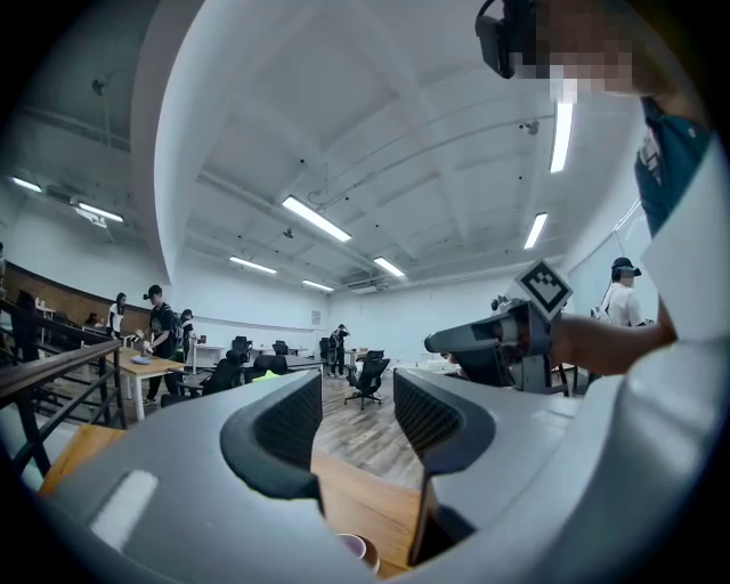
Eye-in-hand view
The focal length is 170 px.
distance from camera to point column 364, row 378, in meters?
Roughly 2.776m
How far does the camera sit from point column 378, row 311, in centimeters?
Roughly 592.4cm
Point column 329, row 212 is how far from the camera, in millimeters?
Roughly 3320mm
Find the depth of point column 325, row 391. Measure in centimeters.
Roughly 349.7cm
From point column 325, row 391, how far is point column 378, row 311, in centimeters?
Roughly 319.0cm
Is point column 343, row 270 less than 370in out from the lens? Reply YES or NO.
YES
